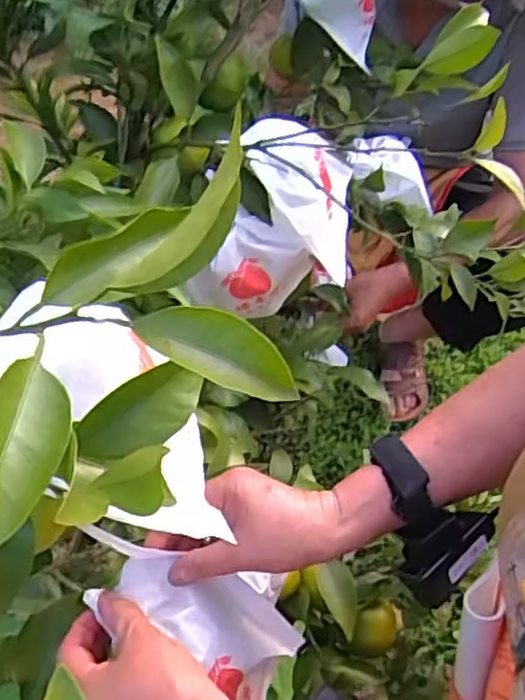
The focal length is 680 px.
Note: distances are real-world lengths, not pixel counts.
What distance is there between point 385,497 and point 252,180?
30.8 cm

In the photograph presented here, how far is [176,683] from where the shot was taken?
383mm

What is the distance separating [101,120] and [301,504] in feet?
1.417

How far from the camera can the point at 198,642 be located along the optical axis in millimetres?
437

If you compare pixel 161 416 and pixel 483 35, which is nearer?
pixel 161 416

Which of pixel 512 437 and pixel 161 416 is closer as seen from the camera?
pixel 161 416

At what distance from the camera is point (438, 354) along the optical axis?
56.84 inches

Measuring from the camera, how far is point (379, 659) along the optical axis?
72.1 centimetres

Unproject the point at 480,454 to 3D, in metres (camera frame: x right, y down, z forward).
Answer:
(0.144, 0.070, 0.448)

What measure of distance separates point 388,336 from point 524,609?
3.486 ft

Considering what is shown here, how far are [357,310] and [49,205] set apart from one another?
0.637 m

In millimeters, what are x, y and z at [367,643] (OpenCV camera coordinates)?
(110, 306, 710)

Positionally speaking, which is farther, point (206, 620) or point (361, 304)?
point (361, 304)

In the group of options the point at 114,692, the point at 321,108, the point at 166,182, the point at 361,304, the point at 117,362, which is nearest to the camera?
the point at 117,362

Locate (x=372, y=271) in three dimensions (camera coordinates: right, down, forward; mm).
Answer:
(170, -120, 1045)

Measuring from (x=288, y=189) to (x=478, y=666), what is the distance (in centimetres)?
40.5

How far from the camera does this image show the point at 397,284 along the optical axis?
1.053 meters

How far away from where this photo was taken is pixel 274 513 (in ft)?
1.426

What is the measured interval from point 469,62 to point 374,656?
586mm

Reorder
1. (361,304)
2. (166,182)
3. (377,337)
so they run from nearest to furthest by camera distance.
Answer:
(166,182) → (361,304) → (377,337)

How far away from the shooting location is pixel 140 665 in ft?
1.286

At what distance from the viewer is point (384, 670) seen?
28.15 inches

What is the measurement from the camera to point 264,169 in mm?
589
